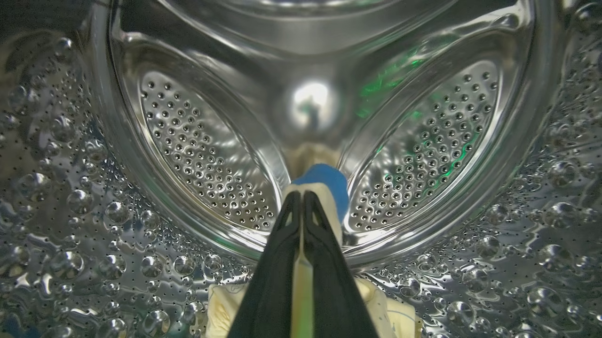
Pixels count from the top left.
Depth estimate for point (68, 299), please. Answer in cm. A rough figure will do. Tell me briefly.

Relative to the camera, point (68, 299) sits at a depth of 16 centimeters.

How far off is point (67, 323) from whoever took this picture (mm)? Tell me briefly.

The camera sees point (67, 323) at a depth of 153 millimeters.

